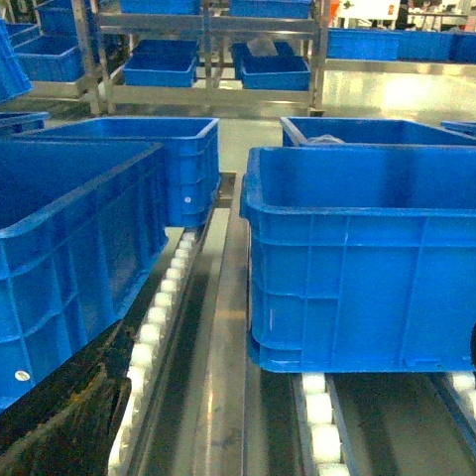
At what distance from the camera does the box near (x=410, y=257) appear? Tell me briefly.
325 millimeters from the camera.

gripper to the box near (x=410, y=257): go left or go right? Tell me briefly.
Right.

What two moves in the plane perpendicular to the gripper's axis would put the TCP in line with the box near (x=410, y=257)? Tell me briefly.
Move 108 millimeters right and 102 millimeters down.

